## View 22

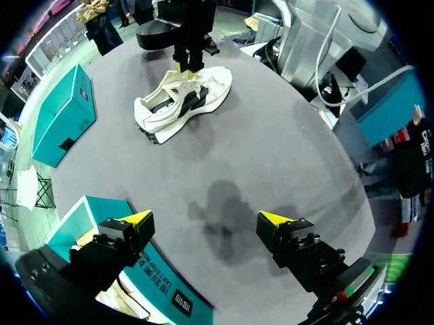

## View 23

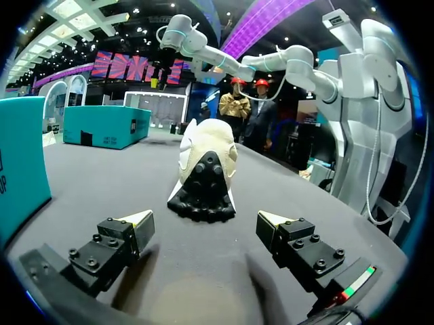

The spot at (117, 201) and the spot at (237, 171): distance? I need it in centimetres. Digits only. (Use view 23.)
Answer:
31.2
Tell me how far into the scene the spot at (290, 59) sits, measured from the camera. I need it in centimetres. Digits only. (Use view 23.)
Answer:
41.4
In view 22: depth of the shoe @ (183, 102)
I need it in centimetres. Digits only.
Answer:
28.6
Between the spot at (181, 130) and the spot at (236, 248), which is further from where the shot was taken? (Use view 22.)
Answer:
spot at (181, 130)
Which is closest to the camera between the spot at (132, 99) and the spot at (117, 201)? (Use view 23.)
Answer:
spot at (117, 201)
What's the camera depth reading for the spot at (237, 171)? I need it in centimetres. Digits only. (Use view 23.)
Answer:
39.9
